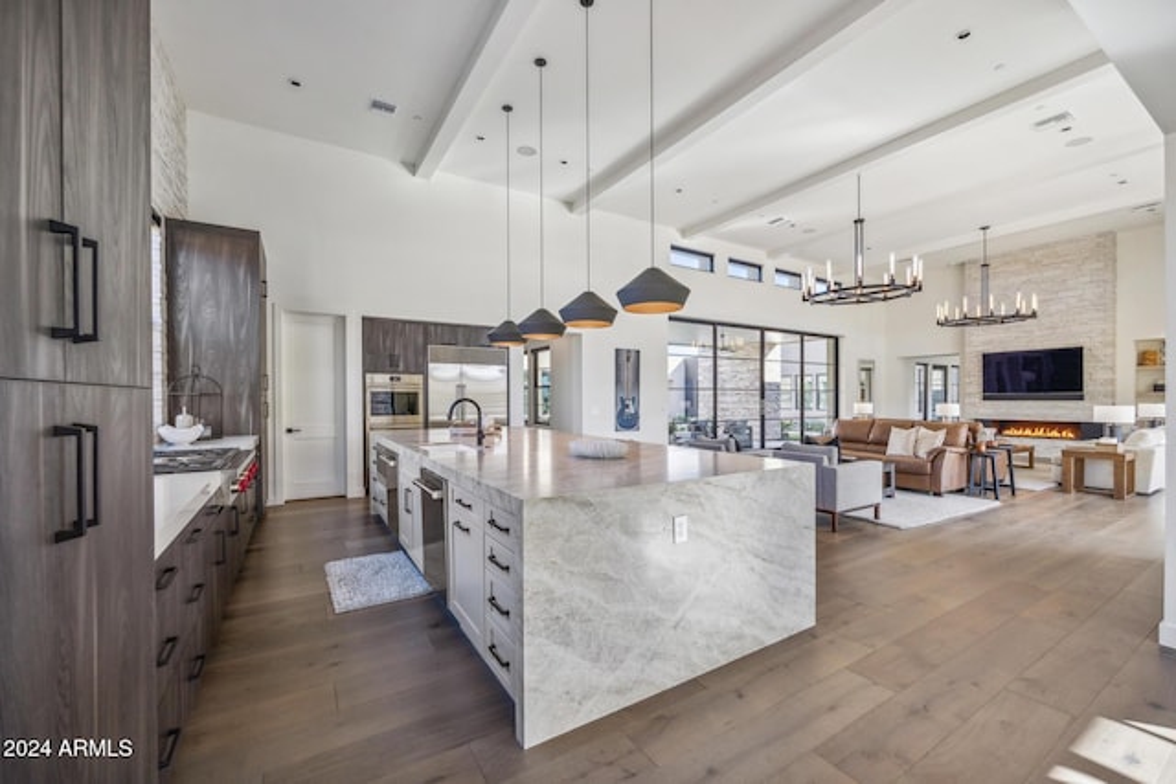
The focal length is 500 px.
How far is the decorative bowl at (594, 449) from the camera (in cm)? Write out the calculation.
Edges: (568, 448), (628, 450)
Actual span ≈ 34.6 cm
Apparent span = sqrt((628 - 568)^2 + (450 - 448)^2) = 60 px
Depth = focal length * actual span / apparent span = 500 * 34.6 / 60 = 288.3 cm
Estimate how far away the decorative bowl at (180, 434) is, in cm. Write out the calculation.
Edges: (156, 431), (205, 430)
Actual span ≈ 35.3 cm
Apparent span = sqrt((205 - 156)^2 + (431 - 430)^2) = 49 px
Depth = focal length * actual span / apparent span = 500 * 35.3 / 49 = 360.2 cm
